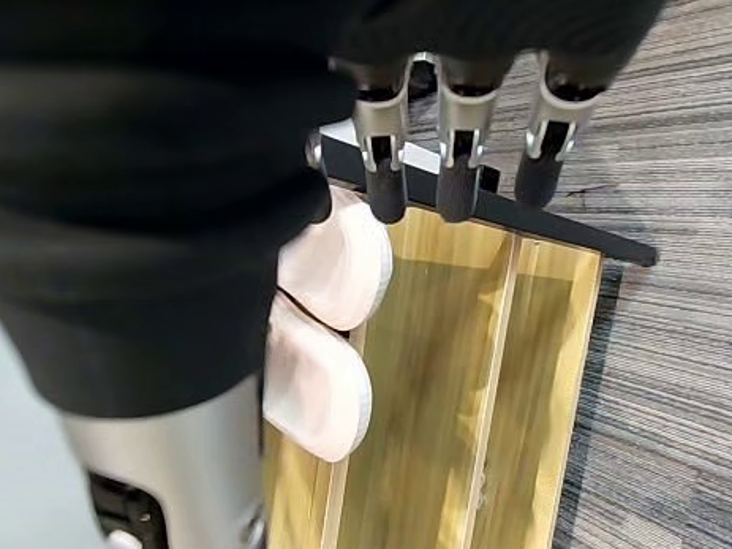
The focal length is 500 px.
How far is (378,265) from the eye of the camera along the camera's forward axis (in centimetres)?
32.5

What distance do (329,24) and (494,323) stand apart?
45.5cm

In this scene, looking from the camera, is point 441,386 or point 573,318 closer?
point 441,386

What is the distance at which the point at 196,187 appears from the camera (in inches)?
1.86

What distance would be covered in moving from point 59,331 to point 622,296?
719 millimetres

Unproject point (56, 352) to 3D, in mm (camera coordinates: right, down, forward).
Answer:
(-31, 8, 49)

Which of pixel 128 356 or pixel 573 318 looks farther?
pixel 573 318

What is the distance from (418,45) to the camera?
7.3 centimetres

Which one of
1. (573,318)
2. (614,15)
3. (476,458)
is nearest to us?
(614,15)

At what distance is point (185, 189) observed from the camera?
47 mm

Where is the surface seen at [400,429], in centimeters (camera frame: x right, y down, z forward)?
(3.8, 17.0, 53.3)

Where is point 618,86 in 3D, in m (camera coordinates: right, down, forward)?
(0.341, -0.253, 0.693)

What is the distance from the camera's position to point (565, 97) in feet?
0.40

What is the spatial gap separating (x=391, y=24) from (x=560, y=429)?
25.02 inches

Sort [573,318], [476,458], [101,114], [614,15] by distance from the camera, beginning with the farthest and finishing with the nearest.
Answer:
[573,318] > [476,458] > [614,15] > [101,114]

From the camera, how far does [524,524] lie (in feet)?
2.03

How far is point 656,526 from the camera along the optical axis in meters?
0.60

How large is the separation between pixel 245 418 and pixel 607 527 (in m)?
0.74

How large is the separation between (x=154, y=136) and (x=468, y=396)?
48.2 cm

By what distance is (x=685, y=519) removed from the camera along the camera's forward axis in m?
0.58

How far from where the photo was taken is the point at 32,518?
16.78 inches

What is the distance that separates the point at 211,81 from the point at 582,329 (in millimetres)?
631

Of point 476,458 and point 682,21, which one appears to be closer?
point 476,458
